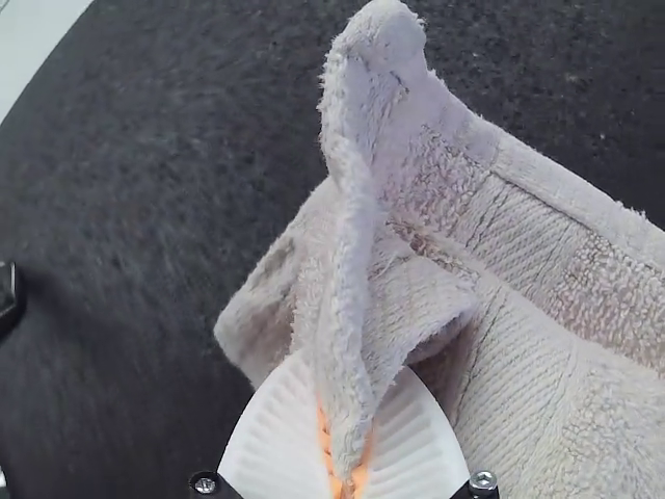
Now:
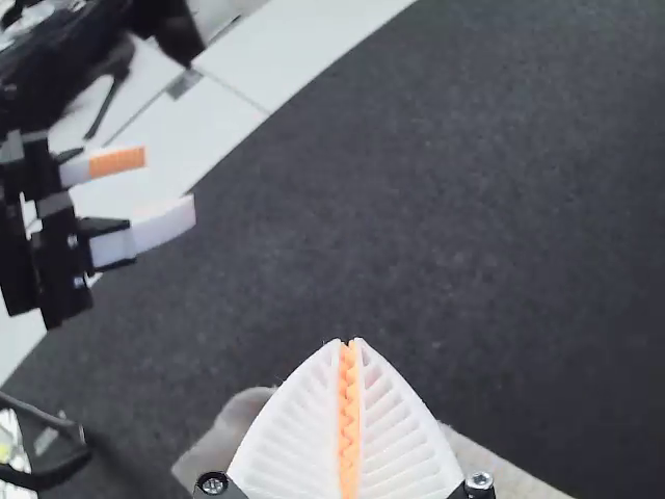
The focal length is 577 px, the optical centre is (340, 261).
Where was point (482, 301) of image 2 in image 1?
[631, 19]
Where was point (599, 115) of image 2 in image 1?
out of view
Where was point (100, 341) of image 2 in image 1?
[43, 140]
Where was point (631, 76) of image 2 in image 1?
out of view
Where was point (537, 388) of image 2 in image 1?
out of view
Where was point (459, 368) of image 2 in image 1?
[622, 113]
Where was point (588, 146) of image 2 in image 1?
out of view
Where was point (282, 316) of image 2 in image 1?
[305, 45]
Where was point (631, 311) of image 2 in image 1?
out of view
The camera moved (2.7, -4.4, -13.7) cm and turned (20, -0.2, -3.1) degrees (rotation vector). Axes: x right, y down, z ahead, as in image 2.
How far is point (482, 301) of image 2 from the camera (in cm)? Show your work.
Match in image 1: (631, 19)
Lens distortion: too large to triangulate
Depth by eye ≈ 31.5 cm
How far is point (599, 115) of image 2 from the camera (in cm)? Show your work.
Match in image 1: out of view, so can't triangulate
Depth by eye ≈ 35.6 cm
